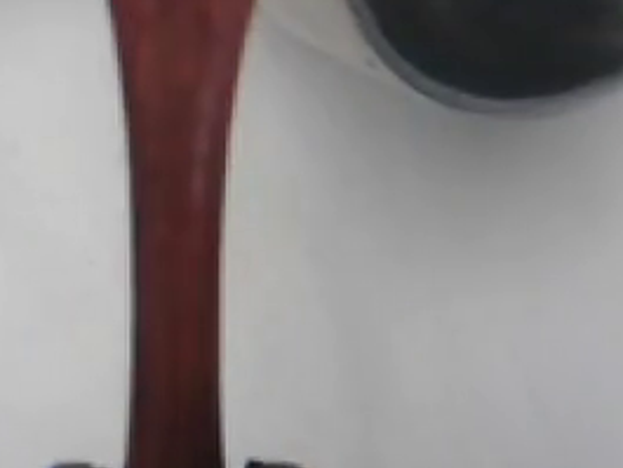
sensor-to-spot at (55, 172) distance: 22.2 centimetres.
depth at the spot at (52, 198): 22.4 centimetres.
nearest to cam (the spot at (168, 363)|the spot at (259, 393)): The spot at (168, 363).
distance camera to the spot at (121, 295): 24.0 centimetres.
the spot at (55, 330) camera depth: 23.8 centimetres.
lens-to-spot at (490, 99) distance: 16.0 centimetres.
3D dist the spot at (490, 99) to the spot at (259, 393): 12.5 centimetres.
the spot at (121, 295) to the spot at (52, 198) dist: 2.8 centimetres.
